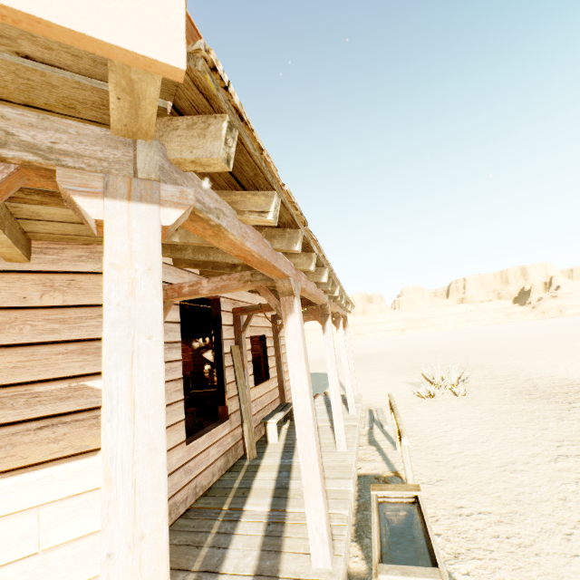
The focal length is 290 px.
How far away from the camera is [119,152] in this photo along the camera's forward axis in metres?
1.03

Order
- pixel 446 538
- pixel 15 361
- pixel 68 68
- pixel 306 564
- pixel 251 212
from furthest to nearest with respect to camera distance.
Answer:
pixel 446 538 > pixel 306 564 > pixel 15 361 > pixel 251 212 > pixel 68 68

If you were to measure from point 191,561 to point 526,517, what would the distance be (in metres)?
3.90

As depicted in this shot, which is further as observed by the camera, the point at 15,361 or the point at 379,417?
the point at 379,417

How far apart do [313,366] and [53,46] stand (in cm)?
2617

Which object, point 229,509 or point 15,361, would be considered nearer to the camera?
point 15,361

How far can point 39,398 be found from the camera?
2037mm

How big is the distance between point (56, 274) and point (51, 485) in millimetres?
1485

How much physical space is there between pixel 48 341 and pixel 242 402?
379 centimetres

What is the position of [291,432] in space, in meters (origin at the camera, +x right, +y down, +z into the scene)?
(0.03, 3.18, 6.46)

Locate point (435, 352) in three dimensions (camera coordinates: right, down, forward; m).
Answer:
(13.13, 5.60, 26.17)

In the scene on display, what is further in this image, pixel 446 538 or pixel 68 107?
pixel 446 538

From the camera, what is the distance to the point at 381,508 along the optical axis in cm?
347

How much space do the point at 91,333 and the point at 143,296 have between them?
169 centimetres

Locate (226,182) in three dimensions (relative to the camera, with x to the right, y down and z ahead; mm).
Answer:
(-372, -625, 1688)

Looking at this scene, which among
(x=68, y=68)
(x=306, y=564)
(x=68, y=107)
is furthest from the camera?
(x=306, y=564)

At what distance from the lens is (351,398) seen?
7.43 m

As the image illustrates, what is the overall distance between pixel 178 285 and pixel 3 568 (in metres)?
2.41

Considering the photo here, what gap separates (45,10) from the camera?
0.61m

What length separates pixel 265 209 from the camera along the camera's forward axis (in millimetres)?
1710

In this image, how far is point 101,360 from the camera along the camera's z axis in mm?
2258

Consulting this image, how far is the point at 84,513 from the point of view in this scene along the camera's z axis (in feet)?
6.66

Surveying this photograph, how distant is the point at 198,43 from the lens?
901 millimetres
